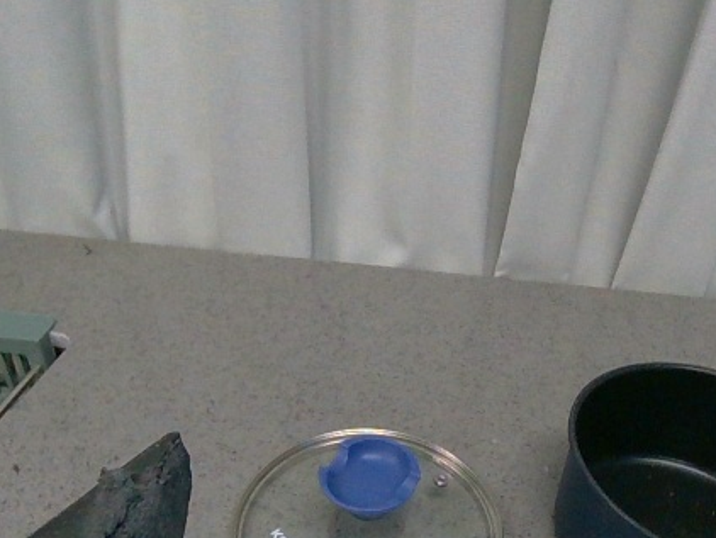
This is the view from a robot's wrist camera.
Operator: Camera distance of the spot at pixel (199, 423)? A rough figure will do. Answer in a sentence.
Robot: The spot at pixel (199, 423) appears at a camera distance of 510 millimeters.
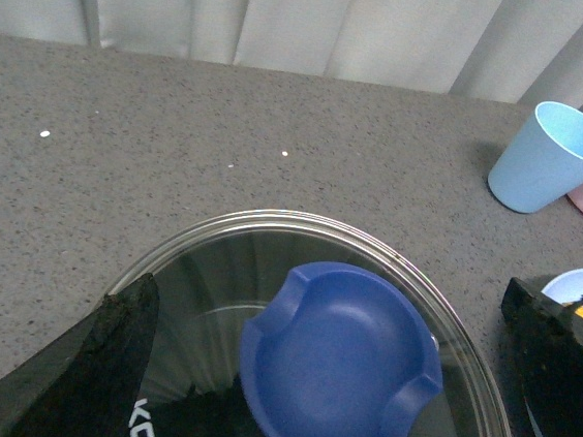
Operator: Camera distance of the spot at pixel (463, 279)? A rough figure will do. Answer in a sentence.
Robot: The spot at pixel (463, 279) appears at a camera distance of 325 millimeters.
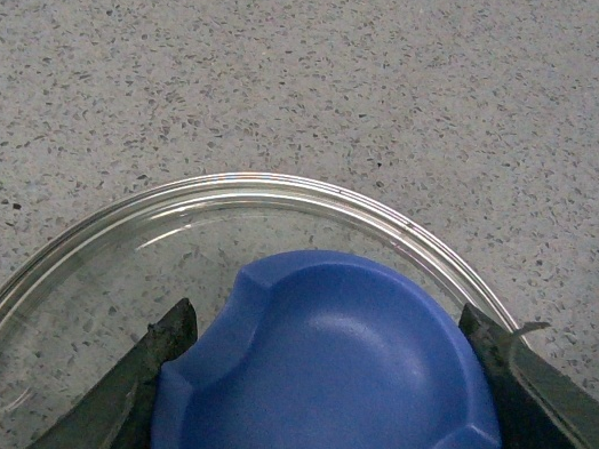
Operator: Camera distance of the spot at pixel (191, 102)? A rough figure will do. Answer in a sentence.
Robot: The spot at pixel (191, 102) appears at a camera distance of 174 millimeters.
